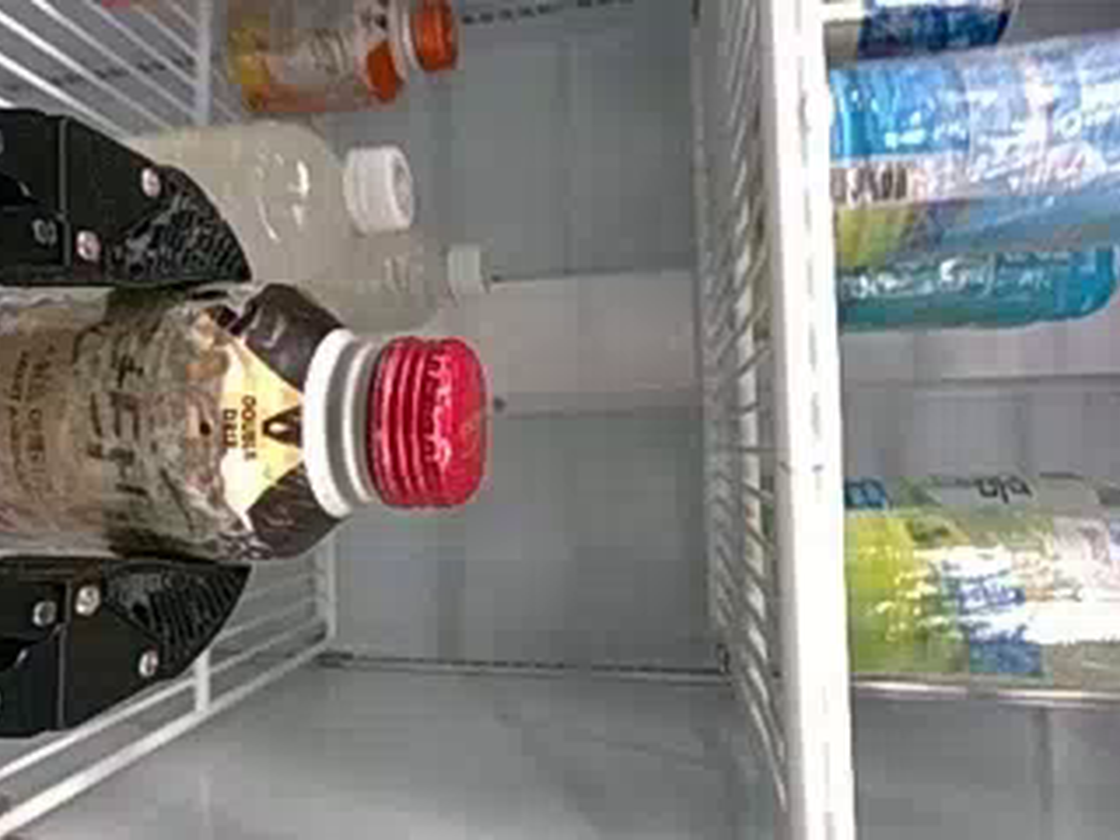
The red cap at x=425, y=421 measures 2.6cm across.
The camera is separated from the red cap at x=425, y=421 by 16.1cm.
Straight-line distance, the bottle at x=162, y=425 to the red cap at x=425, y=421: 5.4cm.
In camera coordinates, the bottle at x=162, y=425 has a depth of 15.7cm.
